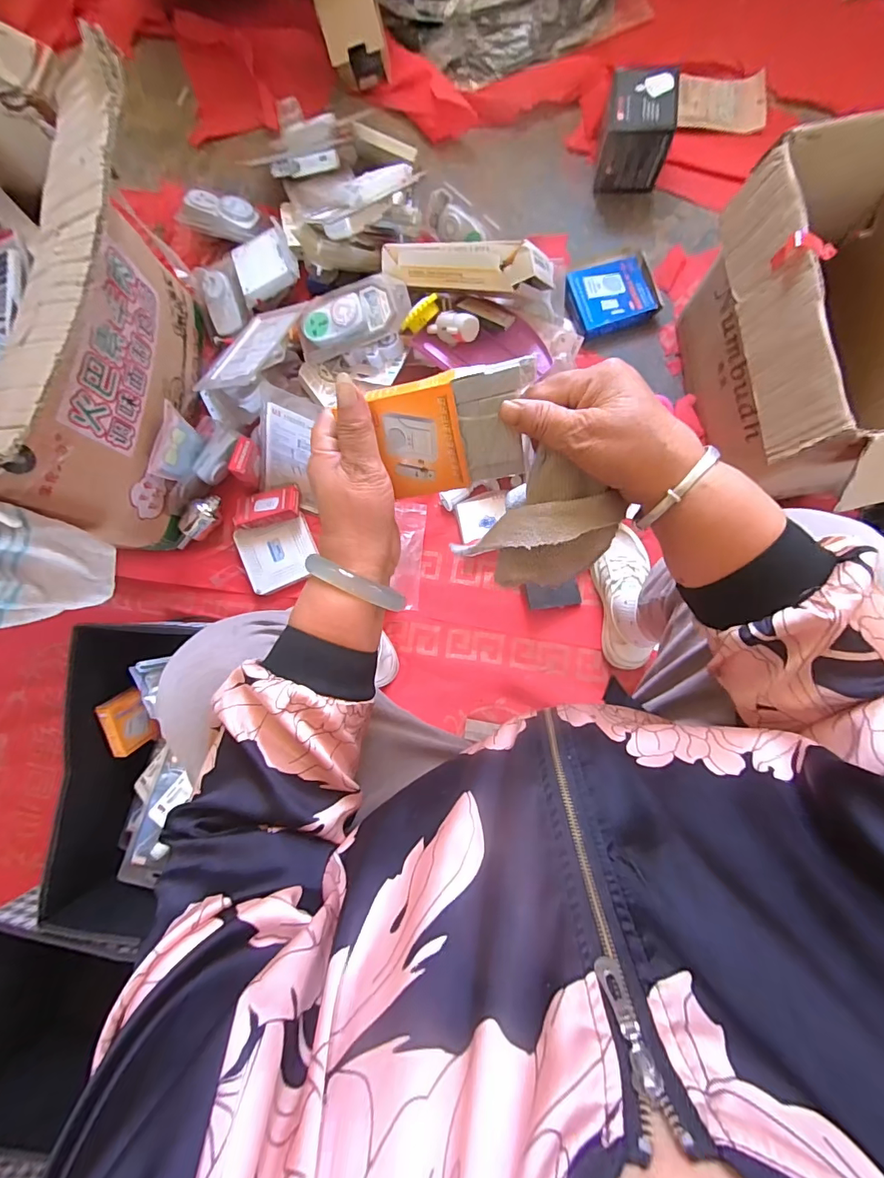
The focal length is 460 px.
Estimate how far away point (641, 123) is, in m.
0.75
